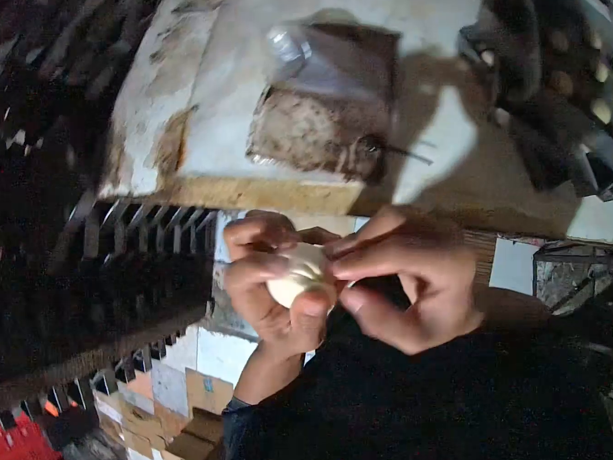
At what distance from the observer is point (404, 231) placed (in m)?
0.16

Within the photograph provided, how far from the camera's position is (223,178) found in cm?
56.7

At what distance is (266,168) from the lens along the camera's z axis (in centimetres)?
54.8

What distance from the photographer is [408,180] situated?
51.8cm

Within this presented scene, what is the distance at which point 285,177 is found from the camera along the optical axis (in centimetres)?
54.7

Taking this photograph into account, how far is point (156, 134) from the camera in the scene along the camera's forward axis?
1.992 feet

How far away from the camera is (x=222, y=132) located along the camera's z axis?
0.58 m

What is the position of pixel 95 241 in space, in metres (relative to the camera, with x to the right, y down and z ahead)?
(-0.692, 0.034, 0.734)

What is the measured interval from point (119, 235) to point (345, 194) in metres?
0.79

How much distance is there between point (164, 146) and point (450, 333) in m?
0.68

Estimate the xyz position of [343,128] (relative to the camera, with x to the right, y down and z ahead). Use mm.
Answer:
(73, -204, 534)

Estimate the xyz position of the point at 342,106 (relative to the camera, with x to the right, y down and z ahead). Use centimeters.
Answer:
(7.3, -25.2, 53.5)

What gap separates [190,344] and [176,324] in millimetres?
219

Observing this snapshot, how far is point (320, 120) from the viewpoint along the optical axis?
0.54m

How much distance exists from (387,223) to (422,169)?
0.41m

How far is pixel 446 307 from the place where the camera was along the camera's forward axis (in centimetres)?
15.7

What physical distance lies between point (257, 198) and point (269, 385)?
366mm
